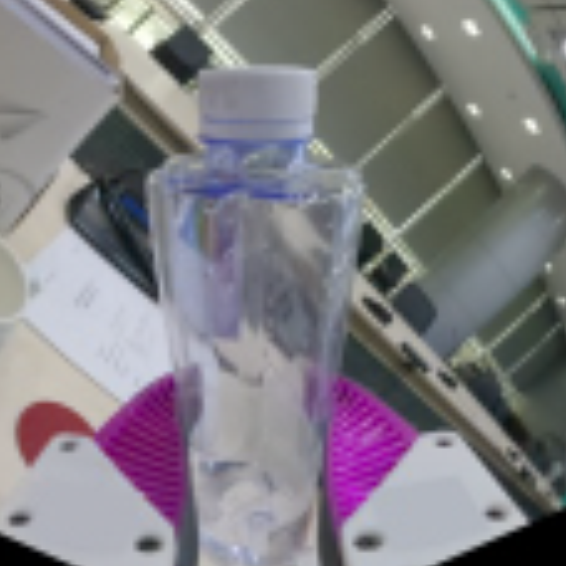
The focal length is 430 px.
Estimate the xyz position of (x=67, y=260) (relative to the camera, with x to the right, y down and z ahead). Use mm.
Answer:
(-270, -20, 499)

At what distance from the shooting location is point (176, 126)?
1.622 metres

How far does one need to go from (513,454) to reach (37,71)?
13.619ft

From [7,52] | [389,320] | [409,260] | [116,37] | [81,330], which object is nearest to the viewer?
[7,52]

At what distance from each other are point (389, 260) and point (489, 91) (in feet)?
9.876

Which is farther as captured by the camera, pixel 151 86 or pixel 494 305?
pixel 494 305

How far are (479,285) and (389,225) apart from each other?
219.4 centimetres

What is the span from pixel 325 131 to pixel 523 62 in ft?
9.380

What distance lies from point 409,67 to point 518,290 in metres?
3.161

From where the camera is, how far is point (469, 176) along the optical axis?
6.177 meters

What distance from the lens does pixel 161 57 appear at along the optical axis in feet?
12.673

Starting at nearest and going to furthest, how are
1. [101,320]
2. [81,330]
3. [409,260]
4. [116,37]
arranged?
[81,330] → [101,320] → [116,37] → [409,260]

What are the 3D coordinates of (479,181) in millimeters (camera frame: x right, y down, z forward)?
(3147, -1498, 6274)

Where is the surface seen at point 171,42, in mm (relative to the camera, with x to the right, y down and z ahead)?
(-1126, -2406, 3797)

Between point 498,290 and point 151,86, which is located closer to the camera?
point 151,86

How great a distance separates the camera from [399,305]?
367.4cm

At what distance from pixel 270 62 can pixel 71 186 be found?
4702 millimetres

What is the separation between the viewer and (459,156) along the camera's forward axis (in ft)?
19.482

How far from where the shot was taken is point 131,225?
0.631m

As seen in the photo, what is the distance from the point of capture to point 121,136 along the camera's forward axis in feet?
9.224

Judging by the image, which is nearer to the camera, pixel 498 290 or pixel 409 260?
pixel 498 290

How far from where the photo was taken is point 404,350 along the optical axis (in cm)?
224.0

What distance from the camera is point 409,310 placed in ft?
12.086
